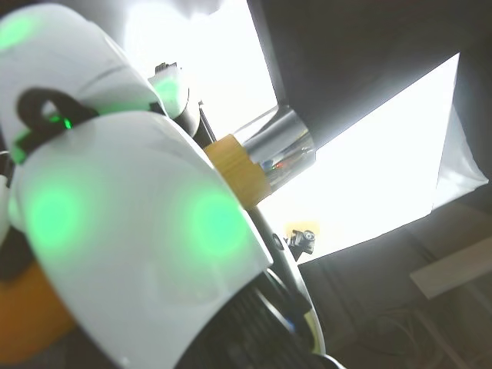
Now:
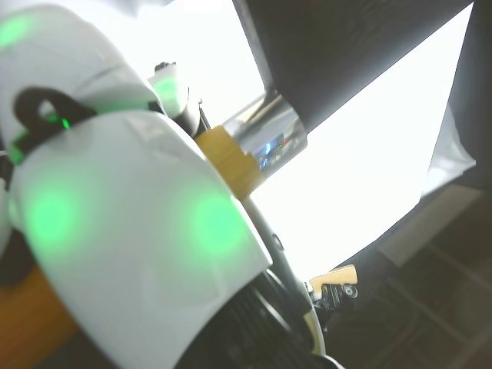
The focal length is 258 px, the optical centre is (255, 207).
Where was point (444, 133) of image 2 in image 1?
[451, 146]
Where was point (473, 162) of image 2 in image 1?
[486, 181]
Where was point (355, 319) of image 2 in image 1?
[369, 342]
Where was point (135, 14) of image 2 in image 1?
[190, 19]
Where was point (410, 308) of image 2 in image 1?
[431, 347]
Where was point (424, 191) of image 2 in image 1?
[435, 203]
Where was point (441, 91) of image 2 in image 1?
[441, 102]
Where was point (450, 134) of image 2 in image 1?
[458, 149]
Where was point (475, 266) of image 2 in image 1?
out of view
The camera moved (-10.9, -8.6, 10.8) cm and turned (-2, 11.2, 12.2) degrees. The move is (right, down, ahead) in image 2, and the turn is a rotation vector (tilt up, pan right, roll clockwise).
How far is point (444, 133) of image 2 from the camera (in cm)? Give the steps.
Same point in image 1: (451, 146)
Lens distortion: too large to triangulate
Depth by eye: about 53.3 cm
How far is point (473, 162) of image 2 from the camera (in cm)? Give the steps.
Same point in image 1: (486, 181)
Lens distortion: too large to triangulate
Depth by eye: about 60.0 cm
